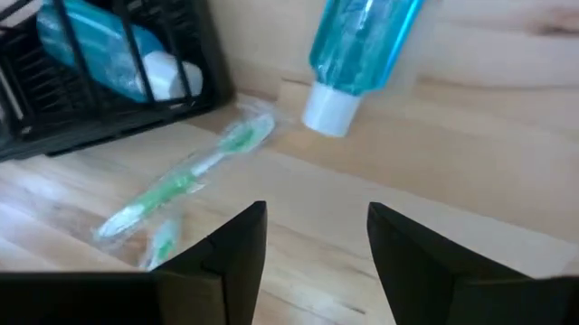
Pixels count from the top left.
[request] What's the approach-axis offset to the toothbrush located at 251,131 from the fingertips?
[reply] 68 mm from the fingertips.
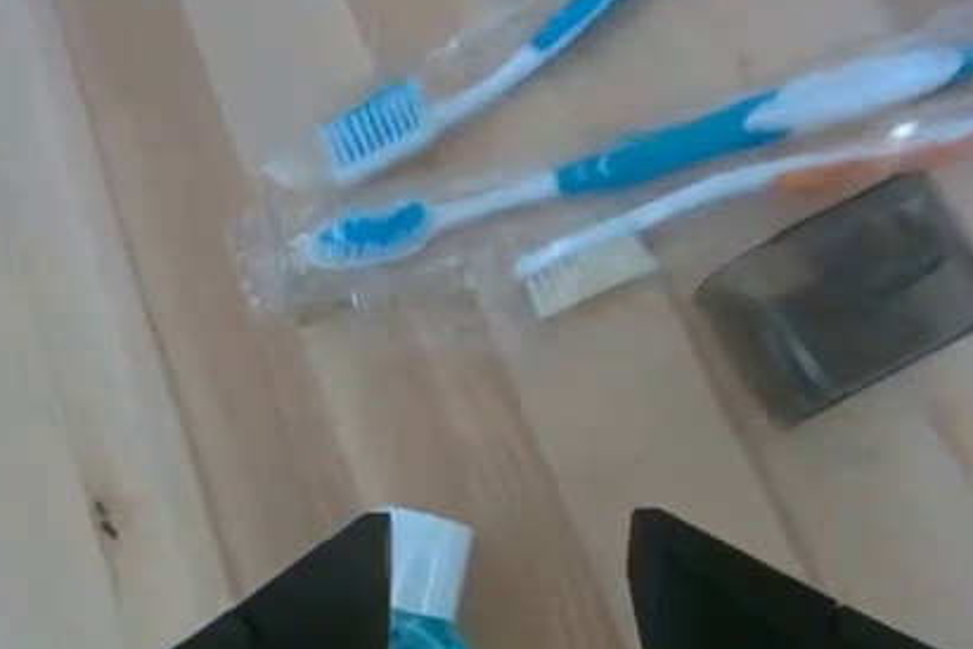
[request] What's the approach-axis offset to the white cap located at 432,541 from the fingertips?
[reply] 53 mm from the fingertips.
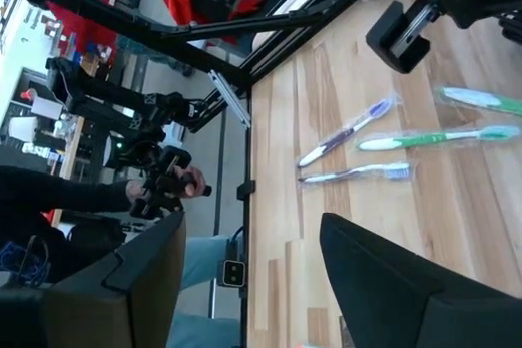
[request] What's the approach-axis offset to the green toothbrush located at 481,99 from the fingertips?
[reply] 251 mm from the fingertips.
